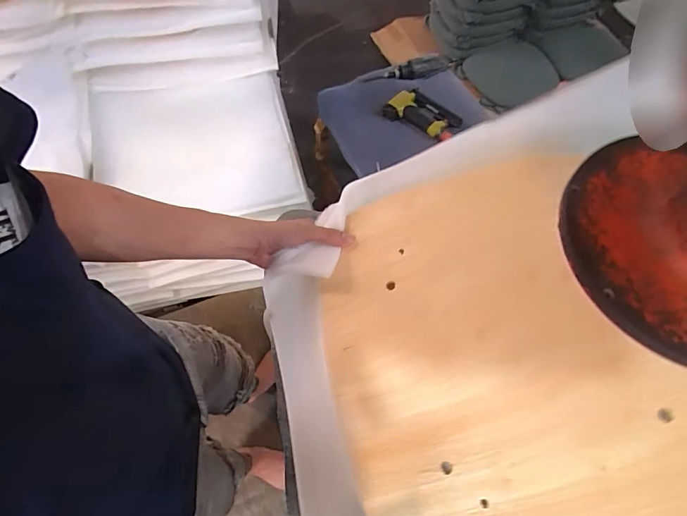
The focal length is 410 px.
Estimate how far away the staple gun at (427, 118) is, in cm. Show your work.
Edge pixels: (392, 96), (460, 128)
True span ~ 21.5 cm
Span in the image = sqrt((460 - 392)**2 + (128 - 96)**2) = 75 px
Distance = focal length * true span / span in the image = 410 * 21.5 / 75 = 117.5 cm
